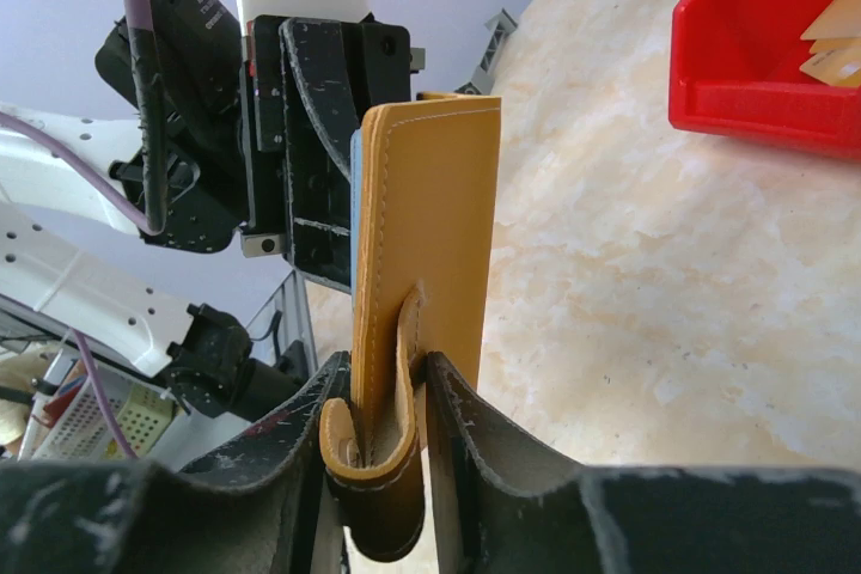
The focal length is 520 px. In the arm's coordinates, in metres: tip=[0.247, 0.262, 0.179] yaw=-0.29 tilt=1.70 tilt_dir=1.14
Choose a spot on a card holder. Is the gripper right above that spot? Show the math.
Card holder: pixel (431, 138)
Spot straight below the gripper: (665, 548)
Error right in the image ≈ 0.050 m (measured in the arm's xy plane; from this camera angle, the point appears left of the landing spot)
Error up in the image ≈ 0.016 m
Image right, in the arm's axes = (cos(yaw), sin(yaw)) = (cos(-0.29), sin(-0.29)) = (0.958, -0.286)
Image up, in the arm's axes = (-sin(yaw), cos(yaw)) = (0.286, 0.958)
Move = error right * image right + error up * image up = 0.050 * (0.958, -0.286) + 0.016 * (0.286, 0.958) = (0.052, 0.001) m
Goal = tip + move = (0.247, 0.262) + (0.052, 0.001) = (0.299, 0.263) m
Length of the move = sqrt(0.052^2 + 0.001^2) = 0.052 m
Lined up (within 0.02 m)? 0.052 >= 0.02, so no
